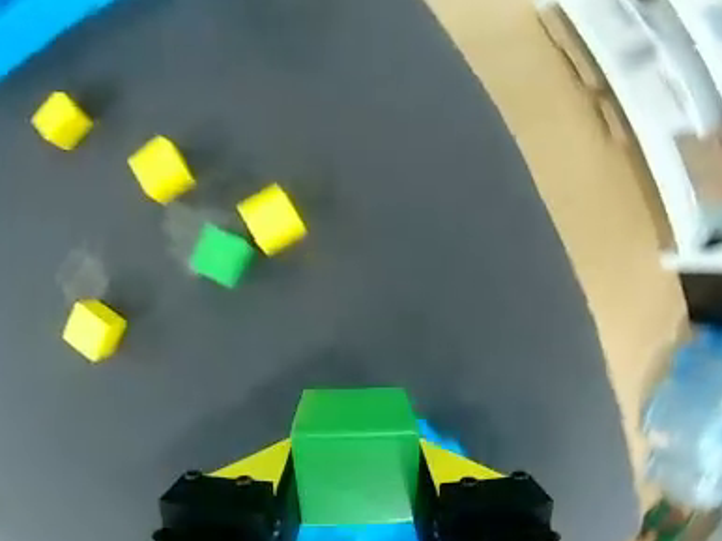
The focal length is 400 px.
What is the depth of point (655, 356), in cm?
124.1
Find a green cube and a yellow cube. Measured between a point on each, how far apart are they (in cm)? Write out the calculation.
Green cube: at (219, 257), depth ≈ 23.3 cm
Yellow cube: at (274, 221), depth ≈ 23.5 cm
Difference across the image ≈ 4.1 cm
Depth difference = 23.5 − 23.3 = 0.2 cm
Distance = √(difference across the image² + depth difference²) = √(4.1² + 0.2²) = 4.1 cm
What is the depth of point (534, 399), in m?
0.312
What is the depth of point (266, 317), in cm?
26.7
